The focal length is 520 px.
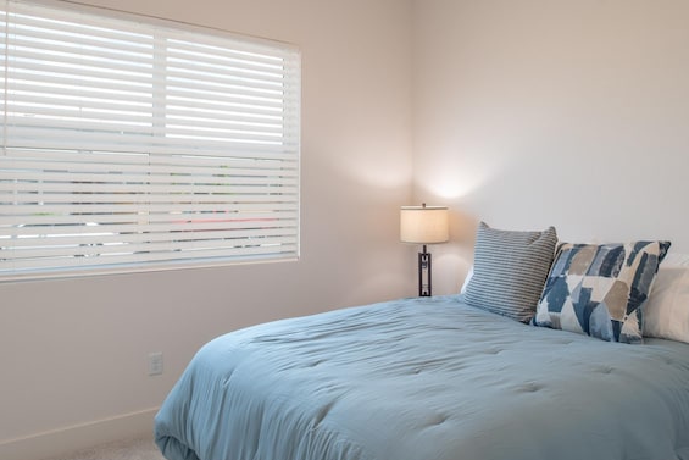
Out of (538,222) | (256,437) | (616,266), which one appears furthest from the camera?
(538,222)

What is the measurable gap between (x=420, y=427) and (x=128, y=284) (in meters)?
2.06

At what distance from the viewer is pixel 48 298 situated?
2623mm

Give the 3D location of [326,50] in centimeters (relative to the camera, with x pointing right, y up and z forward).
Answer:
(-12, 120, 350)

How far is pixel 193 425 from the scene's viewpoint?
2.00m

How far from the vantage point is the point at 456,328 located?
7.38 feet

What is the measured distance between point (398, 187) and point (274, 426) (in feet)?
8.47

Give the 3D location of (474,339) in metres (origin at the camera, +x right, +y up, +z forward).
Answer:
(0.52, -0.43, 2.06)

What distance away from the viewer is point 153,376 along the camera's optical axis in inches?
115

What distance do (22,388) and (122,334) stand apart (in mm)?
504

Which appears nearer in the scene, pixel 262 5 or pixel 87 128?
pixel 87 128

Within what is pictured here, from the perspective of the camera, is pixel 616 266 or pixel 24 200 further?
pixel 24 200

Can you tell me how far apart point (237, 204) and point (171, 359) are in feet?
3.22

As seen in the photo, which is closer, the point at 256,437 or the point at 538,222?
the point at 256,437

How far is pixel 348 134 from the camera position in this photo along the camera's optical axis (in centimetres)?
362

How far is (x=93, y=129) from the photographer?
8.98 feet

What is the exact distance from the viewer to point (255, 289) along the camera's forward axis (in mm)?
3260

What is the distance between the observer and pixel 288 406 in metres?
1.56

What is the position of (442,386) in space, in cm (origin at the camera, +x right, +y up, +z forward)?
(29, -46, 154)

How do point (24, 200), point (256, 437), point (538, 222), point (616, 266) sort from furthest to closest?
1. point (538, 222)
2. point (24, 200)
3. point (616, 266)
4. point (256, 437)

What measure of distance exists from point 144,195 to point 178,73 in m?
0.72

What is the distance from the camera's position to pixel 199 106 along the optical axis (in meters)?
3.06

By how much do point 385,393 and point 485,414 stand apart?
29cm
